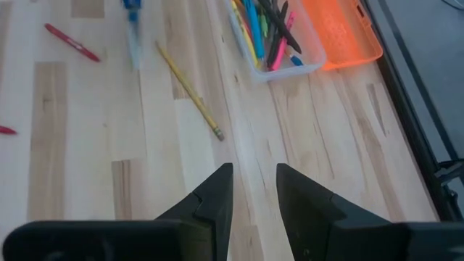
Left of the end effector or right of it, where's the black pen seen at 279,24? right
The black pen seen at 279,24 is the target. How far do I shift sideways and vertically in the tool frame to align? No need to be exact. 69 millimeters right, 88 millimeters up
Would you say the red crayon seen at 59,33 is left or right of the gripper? left
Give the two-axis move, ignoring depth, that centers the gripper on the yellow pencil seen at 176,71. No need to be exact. 97 millimeters left, 17 millimeters up
